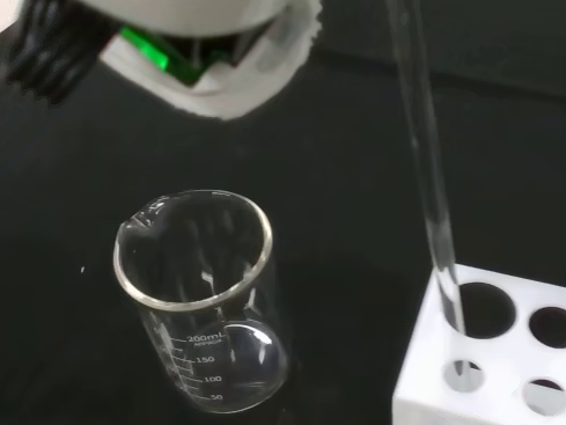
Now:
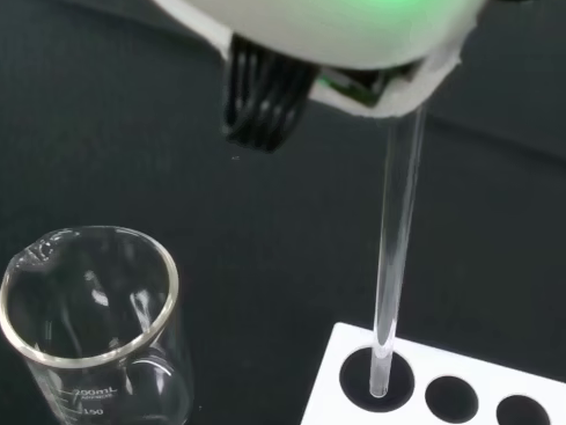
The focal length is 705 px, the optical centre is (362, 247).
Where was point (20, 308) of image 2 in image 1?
[134, 264]
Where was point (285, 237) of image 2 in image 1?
[369, 207]
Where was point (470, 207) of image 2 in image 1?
[551, 167]
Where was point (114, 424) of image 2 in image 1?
[223, 374]
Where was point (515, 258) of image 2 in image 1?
out of view
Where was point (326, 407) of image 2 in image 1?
[429, 337]
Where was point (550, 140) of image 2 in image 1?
out of view
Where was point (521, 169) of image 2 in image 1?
out of view
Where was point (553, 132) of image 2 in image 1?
out of view
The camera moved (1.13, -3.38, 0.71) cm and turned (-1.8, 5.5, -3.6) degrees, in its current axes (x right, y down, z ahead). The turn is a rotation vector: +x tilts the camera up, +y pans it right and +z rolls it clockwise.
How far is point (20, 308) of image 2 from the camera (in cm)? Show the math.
Same point in image 1: (134, 264)
Lens distortion: small
Without the rotation = (134, 264) rotated by (1.8, -5.5, 3.6) degrees = (57, 225)
Shift in y = 225 - 308 = -83 px
Pixels from centre = 225 - 247 = -22 px
Depth = (focal length * move down - pixels from centre * move ahead) / shift = (705 * (-3.38) - (-22) * 0.71) / (-83) = (-2382.9 - (-15.62)) / (-83) = -2367.28 / (-83) = 28.5 cm
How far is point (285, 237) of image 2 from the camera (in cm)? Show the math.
Same point in image 1: (369, 207)
Lens distortion: small
Without the rotation = (369, 207) rotated by (1.8, -5.5, 3.6) degrees = (304, 183)
Shift in y = 183 - 237 = -54 px
Pixels from centre = 183 - 247 = -64 px
Depth = (focal length * move down - pixels from centre * move ahead) / shift = (705 * (-3.38) - (-64) * 0.71) / (-54) = (-2382.9 - (-45.44)) / (-54) = -2337.46 / (-54) = 43.3 cm
